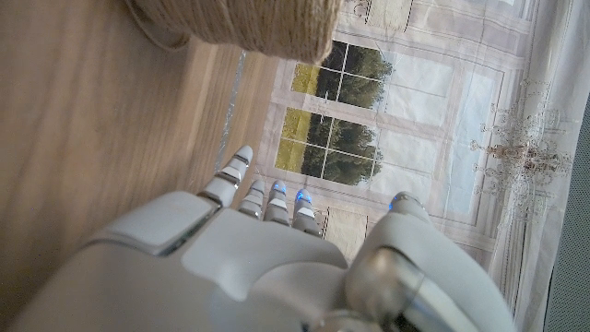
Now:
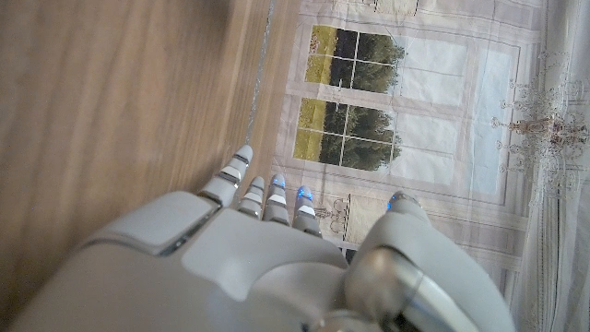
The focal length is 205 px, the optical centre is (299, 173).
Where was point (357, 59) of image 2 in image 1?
[344, 72]
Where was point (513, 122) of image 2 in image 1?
[490, 146]
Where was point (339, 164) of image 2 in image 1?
[321, 177]
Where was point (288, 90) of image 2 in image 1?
[273, 98]
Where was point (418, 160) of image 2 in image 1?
[397, 177]
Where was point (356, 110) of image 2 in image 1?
[340, 123]
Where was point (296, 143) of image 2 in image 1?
[278, 153]
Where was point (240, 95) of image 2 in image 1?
[206, 128]
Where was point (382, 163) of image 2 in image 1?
[362, 178]
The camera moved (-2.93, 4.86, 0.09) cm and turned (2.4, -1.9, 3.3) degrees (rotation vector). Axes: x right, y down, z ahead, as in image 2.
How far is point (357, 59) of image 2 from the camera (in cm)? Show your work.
Match in image 1: (344, 72)
Lens distortion: small, but non-square pixels can throw off triangulation
Estimated depth ≈ 54.7 cm
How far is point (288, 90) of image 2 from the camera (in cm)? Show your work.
Match in image 1: (273, 98)
Lens distortion: small, but non-square pixels can throw off triangulation
Estimated depth ≈ 54.6 cm
